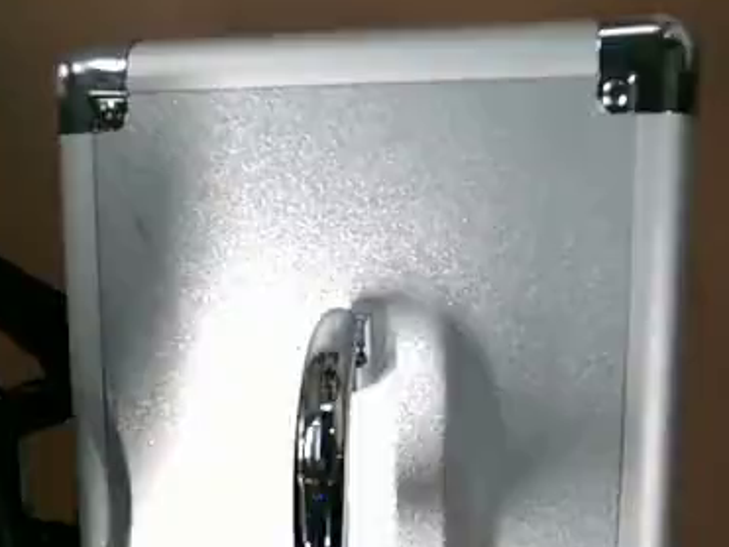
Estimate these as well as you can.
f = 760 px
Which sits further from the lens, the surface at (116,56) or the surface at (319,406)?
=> The surface at (116,56).
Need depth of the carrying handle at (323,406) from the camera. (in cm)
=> 14.2 centimeters.
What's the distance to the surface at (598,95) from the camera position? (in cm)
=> 17.2 centimeters.
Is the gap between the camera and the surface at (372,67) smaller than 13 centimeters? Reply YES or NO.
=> NO.
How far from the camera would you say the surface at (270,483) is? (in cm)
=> 19.1 centimeters.
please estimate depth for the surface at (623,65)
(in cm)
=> 17.1 centimeters.
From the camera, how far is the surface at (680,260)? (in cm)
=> 17.4 centimeters.
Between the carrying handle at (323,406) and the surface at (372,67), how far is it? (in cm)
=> 8.3 centimeters.
